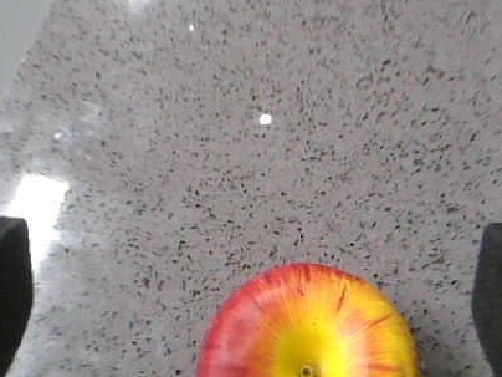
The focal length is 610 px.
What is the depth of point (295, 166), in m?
0.282
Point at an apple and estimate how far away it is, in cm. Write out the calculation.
Location: (307, 355)
Edges: (201, 345), (415, 345)
Size in pixels = 415 - 201 = 214 px
Physical size ≈ 6.5 cm
Distance from the camera = focal length * physical size / size in pixels = 610 * 6.5 / 214 = 18.5 cm
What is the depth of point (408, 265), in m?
0.258
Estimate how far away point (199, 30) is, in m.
0.322
